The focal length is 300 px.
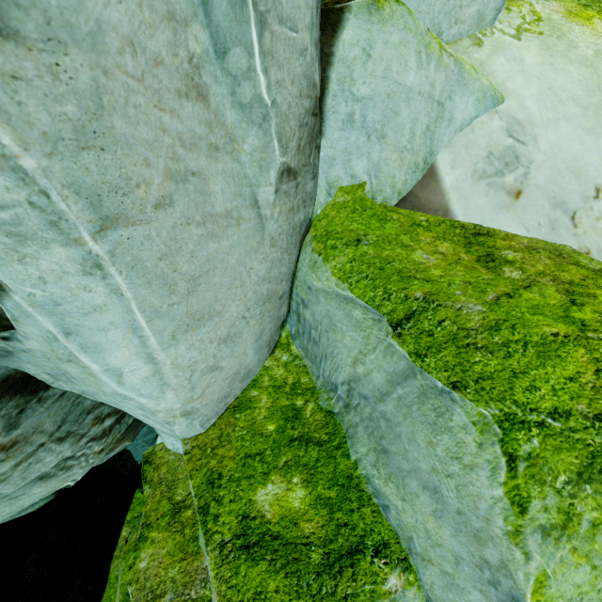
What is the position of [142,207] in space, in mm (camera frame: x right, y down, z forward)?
(-526, -310, 998)

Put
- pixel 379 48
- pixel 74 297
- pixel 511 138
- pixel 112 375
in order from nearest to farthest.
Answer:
1. pixel 74 297
2. pixel 112 375
3. pixel 379 48
4. pixel 511 138

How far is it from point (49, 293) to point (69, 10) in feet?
2.53

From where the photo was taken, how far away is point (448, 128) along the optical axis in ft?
5.97

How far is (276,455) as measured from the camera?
1673 millimetres

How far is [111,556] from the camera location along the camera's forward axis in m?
6.78

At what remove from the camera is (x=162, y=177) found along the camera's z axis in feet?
3.33

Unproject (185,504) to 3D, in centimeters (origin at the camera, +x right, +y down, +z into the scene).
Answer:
(-96, 170, 251)

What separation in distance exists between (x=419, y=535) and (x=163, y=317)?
1399mm

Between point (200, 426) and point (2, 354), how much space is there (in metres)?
0.98

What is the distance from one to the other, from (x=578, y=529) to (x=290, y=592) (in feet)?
3.62

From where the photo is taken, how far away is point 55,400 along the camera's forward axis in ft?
4.92

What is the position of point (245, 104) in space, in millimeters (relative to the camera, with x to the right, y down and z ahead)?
(-212, -744, 1142)

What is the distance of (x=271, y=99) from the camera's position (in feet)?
3.76

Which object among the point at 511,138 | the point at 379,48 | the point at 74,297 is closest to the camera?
the point at 74,297

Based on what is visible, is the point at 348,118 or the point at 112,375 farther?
the point at 348,118

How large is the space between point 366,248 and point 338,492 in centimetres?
123

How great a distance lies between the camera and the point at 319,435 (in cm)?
171

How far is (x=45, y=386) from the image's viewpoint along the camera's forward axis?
1438mm

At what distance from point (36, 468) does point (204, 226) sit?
1522 millimetres

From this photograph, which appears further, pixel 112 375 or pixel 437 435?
pixel 112 375

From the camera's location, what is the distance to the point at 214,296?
138 centimetres

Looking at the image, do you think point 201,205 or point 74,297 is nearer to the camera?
point 74,297
